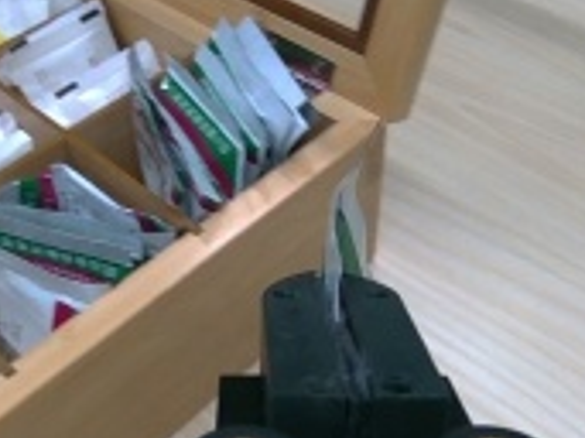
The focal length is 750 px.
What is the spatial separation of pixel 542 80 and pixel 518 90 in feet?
0.05

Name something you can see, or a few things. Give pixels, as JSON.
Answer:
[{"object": "tea sachet", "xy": [347, 254]}]

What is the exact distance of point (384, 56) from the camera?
26.3 cm

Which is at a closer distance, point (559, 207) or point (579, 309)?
point (579, 309)

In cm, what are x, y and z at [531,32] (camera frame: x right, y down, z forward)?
(13.4, -10.4, 43.4)

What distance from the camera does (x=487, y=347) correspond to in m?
0.29

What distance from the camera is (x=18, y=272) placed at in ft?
0.74

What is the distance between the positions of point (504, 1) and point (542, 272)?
20.9 centimetres

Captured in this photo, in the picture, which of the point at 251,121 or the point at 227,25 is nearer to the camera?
the point at 251,121

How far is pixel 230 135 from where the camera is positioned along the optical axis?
0.25m

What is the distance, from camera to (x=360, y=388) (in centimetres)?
8.0

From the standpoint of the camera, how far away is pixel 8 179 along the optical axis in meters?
0.25

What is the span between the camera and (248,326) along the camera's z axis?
10.39 inches

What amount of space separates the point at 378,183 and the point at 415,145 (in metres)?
0.09

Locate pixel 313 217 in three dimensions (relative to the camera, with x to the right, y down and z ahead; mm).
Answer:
(7, 0, 260)

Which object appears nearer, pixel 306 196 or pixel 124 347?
pixel 124 347

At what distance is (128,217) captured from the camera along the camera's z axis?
0.24 metres
